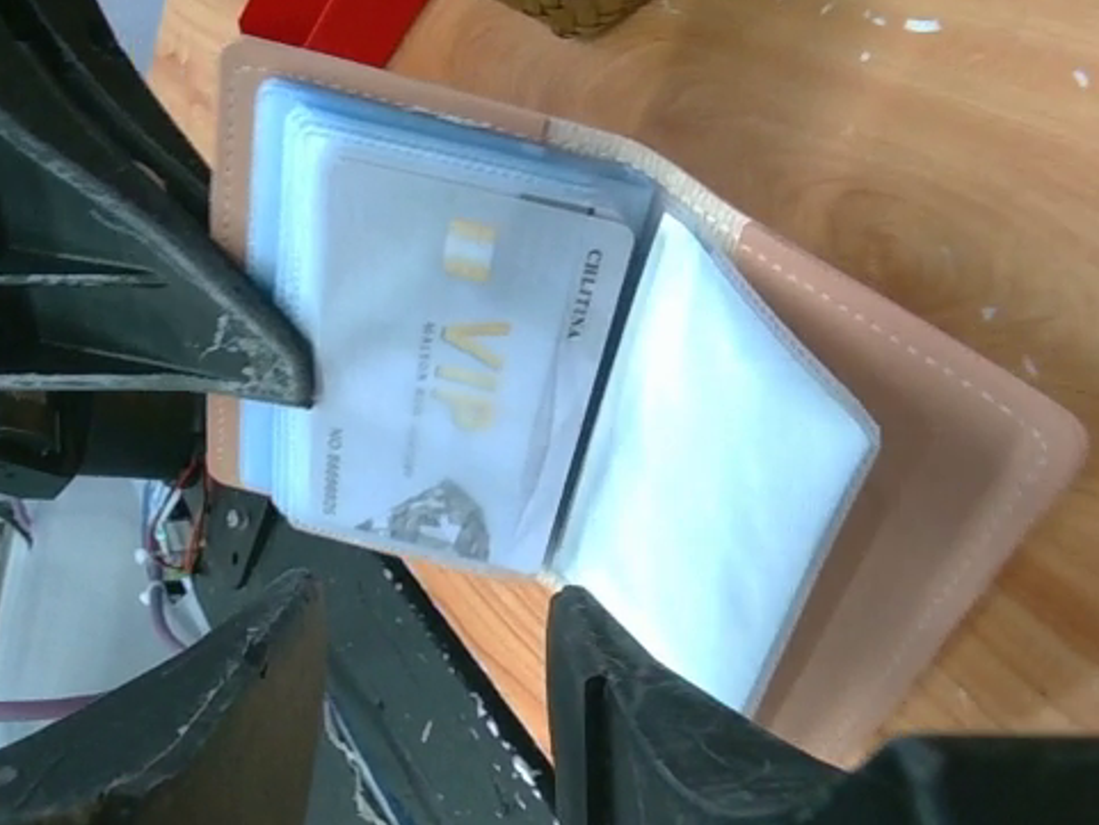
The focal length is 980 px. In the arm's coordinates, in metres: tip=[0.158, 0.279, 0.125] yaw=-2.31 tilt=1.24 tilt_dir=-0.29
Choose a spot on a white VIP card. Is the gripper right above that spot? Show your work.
White VIP card: at (451, 277)
Going straight down, the gripper lands at: (645, 597)
Error right in the picture ≈ -0.012 m
Error up in the picture ≈ 0.056 m
Picture right, in the arm's axes = (cos(yaw), sin(yaw)) = (cos(-2.31), sin(-2.31)) = (-0.674, -0.739)
Picture up, in the arm's axes = (-sin(yaw), cos(yaw)) = (0.739, -0.674)
Move = error right × picture right + error up × picture up = -0.012 × (-0.674, -0.739) + 0.056 × (0.739, -0.674) = (0.049, -0.029) m
Goal = tip + move = (0.158, 0.279) + (0.049, -0.029) = (0.207, 0.250) m
Distance to move = √(0.049² + (-0.029)²) = 0.057 m
Lined up (within 0.02 m)? 0.057 ≥ 0.02, so no
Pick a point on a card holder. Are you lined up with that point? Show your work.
Card holder: at (787, 567)
Going straight down, the gripper lands at: (645, 597)
Error right in the picture ≈ 0.039 m
Error up in the picture ≈ 0.003 m
Picture right, in the arm's axes = (cos(yaw), sin(yaw)) = (cos(-2.31), sin(-2.31)) = (-0.674, -0.739)
Picture up, in the arm's axes = (-sin(yaw), cos(yaw)) = (0.739, -0.674)
Move = error right × picture right + error up × picture up = 0.039 × (-0.674, -0.739) + 0.003 × (0.739, -0.674) = (-0.024, -0.031) m
Goal = tip + move = (0.158, 0.279) + (-0.024, -0.031) = (0.134, 0.248) m
Distance to move = √((-0.024)² + (-0.031)²) = 0.039 m
Lined up (within 0.02 m)? 0.039 ≥ 0.02, so no
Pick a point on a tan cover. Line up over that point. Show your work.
Tan cover: at (983, 449)
Going straight down, the gripper lands at: (645, 597)
Error right in the picture ≈ 0.062 m
Error up in the picture ≈ 0.018 m
Picture right, in the arm's axes = (cos(yaw), sin(yaw)) = (cos(-2.31), sin(-2.31)) = (-0.674, -0.739)
Picture up, in the arm's axes = (-sin(yaw), cos(yaw)) = (0.739, -0.674)
Move = error right × picture right + error up × picture up = 0.062 × (-0.674, -0.739) + 0.018 × (0.739, -0.674) = (-0.028, -0.058) m
Goal = tip + move = (0.158, 0.279) + (-0.028, -0.058) = (0.130, 0.221) m
Distance to move = √((-0.028)² + (-0.058)²) = 0.064 m
Lined up to begin with (within 0.02 m)? 0.064 ≥ 0.02, so no
